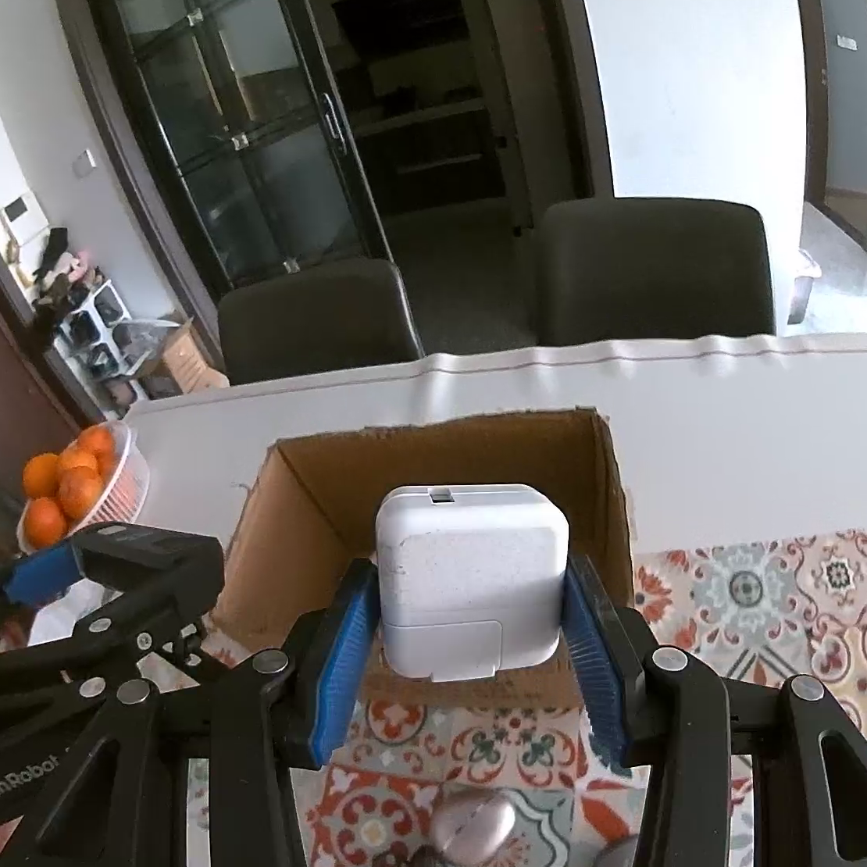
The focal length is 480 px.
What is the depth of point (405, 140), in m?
2.719
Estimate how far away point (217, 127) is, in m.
1.173
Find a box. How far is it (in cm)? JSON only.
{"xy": [309, 515], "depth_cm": 37.0}
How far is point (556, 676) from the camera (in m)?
0.229
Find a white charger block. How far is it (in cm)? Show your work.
Location: (469, 561)
Opposite edges: (380, 584), (562, 581)
Apparent size = √((562 - 380)² + (584 - 581)²) = 182 px
Actual size ≈ 4.1 cm
Distance = focal length · actual size / apparent size = 480 · 4.1 / 182 = 10.8 cm
